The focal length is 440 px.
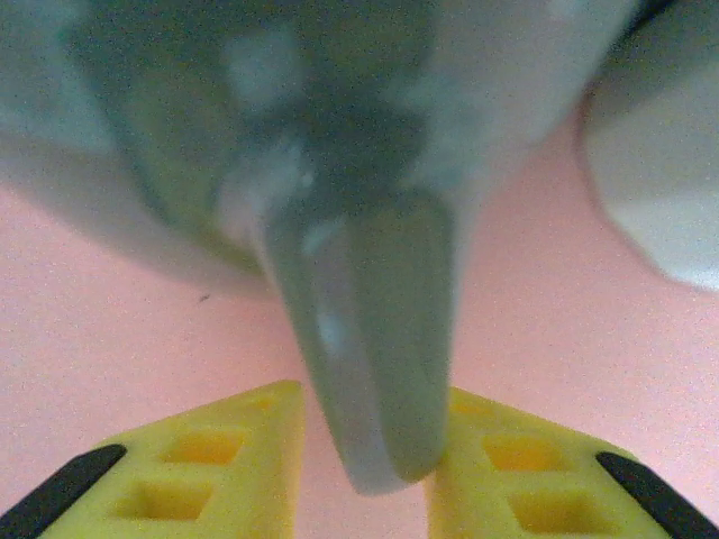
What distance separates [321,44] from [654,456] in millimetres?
135

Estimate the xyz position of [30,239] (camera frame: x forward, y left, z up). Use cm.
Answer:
(10.2, 7.6, 0.7)

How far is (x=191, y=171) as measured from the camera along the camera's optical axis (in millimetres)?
100

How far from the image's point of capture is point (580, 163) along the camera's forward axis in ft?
0.39

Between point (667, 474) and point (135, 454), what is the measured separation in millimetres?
131

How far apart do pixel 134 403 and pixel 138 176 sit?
0.05 m

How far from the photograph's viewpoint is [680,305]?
11.9 cm

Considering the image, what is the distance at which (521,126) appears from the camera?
115 millimetres

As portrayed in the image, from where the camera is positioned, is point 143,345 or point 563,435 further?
point 143,345

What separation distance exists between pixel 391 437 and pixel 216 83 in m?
0.08

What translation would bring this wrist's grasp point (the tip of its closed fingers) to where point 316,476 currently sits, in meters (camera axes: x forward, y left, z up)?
(0.012, 0.011, -0.022)

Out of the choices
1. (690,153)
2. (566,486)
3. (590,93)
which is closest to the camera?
(566,486)

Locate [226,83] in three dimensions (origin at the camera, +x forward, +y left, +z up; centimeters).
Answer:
(9.8, 2.9, 4.1)

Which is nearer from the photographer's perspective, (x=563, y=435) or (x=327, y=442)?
(x=563, y=435)

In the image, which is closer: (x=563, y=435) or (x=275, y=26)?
(x=563, y=435)

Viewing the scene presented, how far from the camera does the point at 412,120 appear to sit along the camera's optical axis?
0.10m

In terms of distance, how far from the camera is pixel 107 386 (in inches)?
4.04

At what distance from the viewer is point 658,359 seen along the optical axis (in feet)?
0.39

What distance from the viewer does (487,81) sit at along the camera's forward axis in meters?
0.11

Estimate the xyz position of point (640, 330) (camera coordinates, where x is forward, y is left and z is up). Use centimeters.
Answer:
(11.8, -7.7, -1.7)

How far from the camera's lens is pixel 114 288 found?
10.4 centimetres

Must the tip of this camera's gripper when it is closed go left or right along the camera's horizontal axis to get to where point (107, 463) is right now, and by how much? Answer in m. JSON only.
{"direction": "left", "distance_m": 0.036}

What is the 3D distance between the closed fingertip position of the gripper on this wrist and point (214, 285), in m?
0.04

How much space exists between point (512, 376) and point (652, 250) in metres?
0.05

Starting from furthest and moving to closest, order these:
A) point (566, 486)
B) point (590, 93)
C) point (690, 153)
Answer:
point (590, 93), point (690, 153), point (566, 486)

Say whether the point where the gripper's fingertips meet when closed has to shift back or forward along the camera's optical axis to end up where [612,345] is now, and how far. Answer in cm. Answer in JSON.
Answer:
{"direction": "forward", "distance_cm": 2.2}
